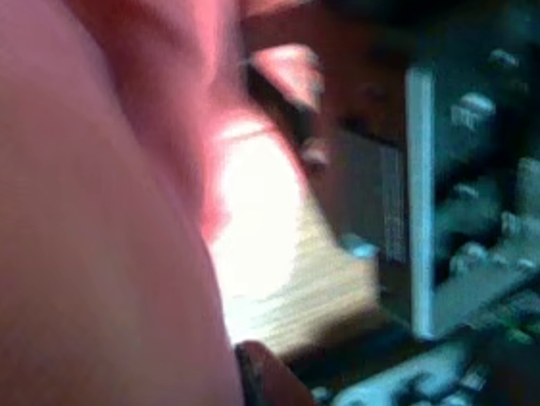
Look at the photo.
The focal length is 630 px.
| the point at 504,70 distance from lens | 11.6 centimeters |
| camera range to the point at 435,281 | 13.4 centimeters |
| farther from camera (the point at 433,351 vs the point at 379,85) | the point at 433,351 |
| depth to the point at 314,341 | 32.8 centimeters |
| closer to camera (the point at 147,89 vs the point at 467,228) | the point at 467,228 |
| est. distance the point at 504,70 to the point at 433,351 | 24.1 centimeters |
